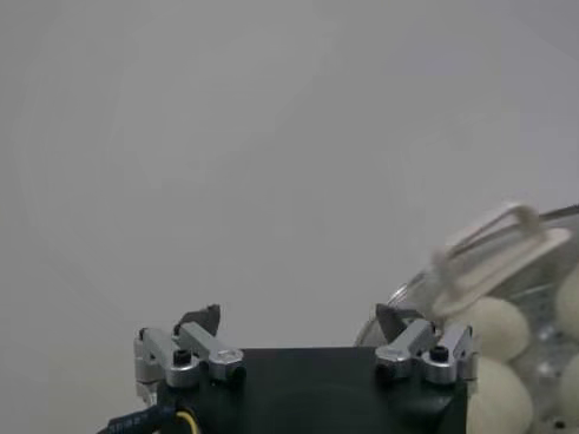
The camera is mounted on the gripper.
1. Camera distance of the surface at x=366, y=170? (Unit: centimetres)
Around 61 cm.
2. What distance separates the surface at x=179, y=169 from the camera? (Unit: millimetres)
It's 569 mm away.
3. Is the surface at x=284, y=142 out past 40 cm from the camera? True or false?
true
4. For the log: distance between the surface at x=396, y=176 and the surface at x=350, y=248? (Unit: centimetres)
About 13 cm.
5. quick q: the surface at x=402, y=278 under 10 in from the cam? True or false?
false
